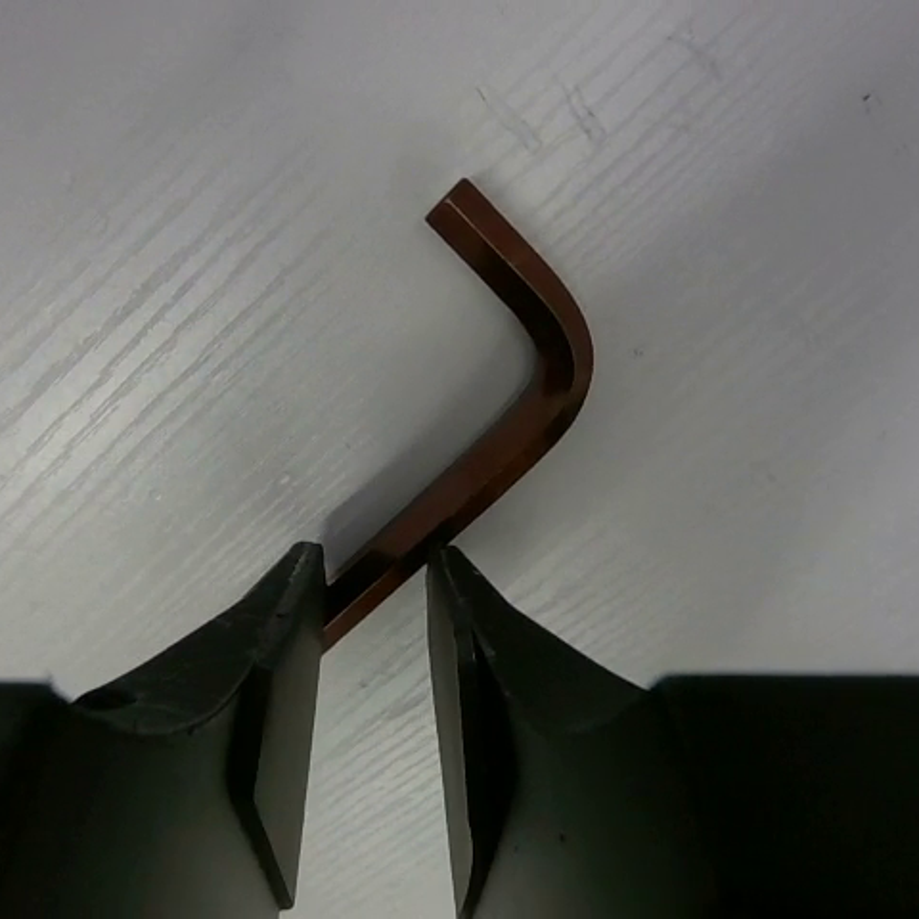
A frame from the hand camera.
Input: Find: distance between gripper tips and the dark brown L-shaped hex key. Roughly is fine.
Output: 67 millimetres.
